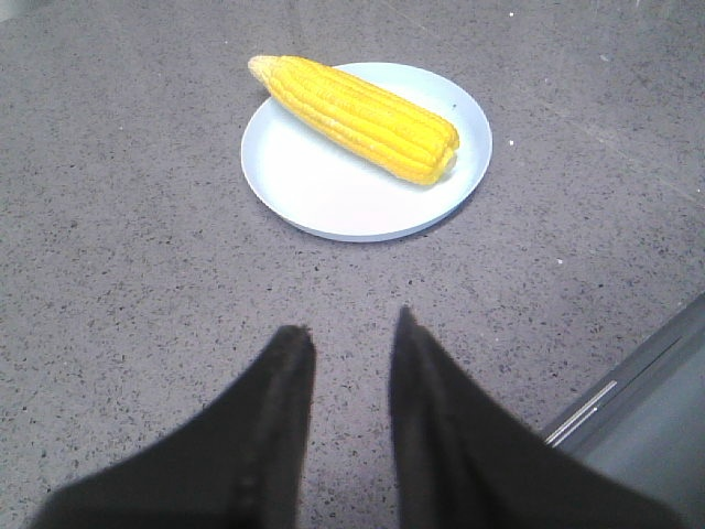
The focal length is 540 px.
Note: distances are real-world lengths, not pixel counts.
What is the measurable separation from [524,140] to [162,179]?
0.917 feet

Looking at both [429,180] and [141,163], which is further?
[141,163]

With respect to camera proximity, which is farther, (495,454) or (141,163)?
(141,163)

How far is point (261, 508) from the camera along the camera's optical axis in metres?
0.069

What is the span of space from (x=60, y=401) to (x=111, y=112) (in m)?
0.261

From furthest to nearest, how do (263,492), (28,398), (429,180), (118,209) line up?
(118,209) → (429,180) → (28,398) → (263,492)

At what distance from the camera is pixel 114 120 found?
464 mm

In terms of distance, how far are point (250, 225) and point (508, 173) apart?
0.190 m

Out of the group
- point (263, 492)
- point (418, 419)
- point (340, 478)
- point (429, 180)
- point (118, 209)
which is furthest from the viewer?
point (118, 209)

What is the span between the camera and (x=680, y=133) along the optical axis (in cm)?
40.9

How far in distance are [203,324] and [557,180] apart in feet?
0.863

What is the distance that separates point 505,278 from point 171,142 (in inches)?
11.15

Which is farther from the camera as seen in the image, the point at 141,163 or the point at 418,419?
the point at 141,163

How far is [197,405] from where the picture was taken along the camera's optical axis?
304mm

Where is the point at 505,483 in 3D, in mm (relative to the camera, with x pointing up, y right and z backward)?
(-29, 18, -65)

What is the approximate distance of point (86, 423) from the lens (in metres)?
0.302

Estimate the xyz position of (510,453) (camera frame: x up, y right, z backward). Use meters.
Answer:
(-0.028, 0.021, -0.072)

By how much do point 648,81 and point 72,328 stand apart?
0.471 meters

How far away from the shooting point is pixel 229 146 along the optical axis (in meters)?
0.435

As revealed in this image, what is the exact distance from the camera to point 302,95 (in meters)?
0.398

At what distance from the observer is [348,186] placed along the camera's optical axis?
392mm

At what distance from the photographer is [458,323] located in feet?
1.063

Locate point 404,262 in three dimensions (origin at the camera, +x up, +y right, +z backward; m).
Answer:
(-0.015, 0.034, -0.353)
